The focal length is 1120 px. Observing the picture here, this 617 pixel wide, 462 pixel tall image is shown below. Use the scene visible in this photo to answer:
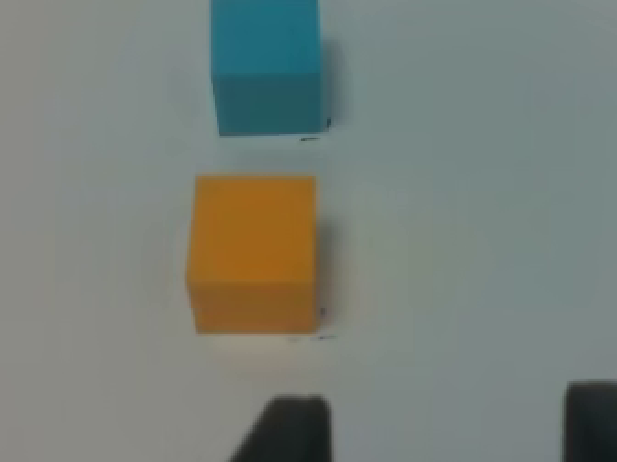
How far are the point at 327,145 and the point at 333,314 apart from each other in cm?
7.3

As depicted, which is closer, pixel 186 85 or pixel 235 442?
pixel 235 442

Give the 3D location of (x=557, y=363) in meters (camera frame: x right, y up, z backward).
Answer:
(0.086, -0.046, -0.387)

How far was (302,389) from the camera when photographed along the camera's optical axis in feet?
1.261

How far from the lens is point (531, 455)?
1.216 ft

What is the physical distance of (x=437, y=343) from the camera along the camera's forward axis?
0.392 meters

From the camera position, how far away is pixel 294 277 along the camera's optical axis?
0.361 m

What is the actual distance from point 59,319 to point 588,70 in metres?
0.231

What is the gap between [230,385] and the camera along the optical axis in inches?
15.17

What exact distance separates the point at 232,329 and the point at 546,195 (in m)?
0.131

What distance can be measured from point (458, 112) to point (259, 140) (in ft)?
0.264

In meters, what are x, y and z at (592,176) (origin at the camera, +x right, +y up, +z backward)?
(0.110, 0.021, -0.428)

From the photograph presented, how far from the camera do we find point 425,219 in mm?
419

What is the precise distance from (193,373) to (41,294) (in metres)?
0.062

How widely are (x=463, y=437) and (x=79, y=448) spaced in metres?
0.125

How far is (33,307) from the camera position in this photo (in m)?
0.402

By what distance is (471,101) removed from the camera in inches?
17.62

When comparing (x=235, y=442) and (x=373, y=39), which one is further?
(x=373, y=39)

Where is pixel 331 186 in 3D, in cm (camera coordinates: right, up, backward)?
(0.9, 1.7, -42.7)

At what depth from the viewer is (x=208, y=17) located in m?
0.470

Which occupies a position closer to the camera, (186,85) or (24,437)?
(24,437)
